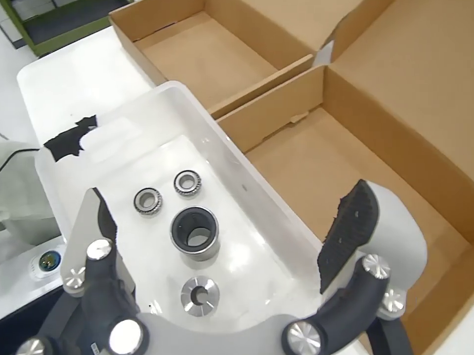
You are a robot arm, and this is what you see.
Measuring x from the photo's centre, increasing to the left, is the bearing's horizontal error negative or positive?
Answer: Positive
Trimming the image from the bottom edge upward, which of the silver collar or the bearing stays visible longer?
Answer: The bearing
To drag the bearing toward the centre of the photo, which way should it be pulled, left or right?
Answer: Right
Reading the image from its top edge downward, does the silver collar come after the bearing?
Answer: Yes
